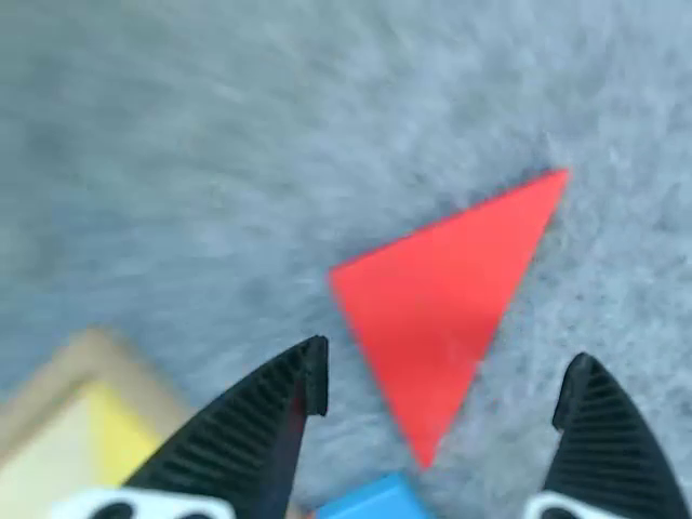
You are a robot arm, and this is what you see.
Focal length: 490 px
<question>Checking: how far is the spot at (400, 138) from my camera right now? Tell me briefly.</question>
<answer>Around 13.3 cm.</answer>
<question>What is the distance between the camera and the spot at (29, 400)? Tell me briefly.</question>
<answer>The spot at (29, 400) sits about 16.3 cm away.</answer>
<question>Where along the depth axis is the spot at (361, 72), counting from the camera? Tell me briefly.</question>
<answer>Estimated at 13.0 cm.</answer>
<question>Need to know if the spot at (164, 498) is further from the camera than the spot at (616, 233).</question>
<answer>No</answer>
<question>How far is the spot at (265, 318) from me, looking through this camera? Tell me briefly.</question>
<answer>Roughly 15.4 cm.</answer>
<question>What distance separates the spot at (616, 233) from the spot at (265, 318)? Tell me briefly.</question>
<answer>roughly 10.4 cm</answer>
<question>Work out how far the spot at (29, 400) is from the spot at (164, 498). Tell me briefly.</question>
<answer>Approximately 12.2 cm.</answer>
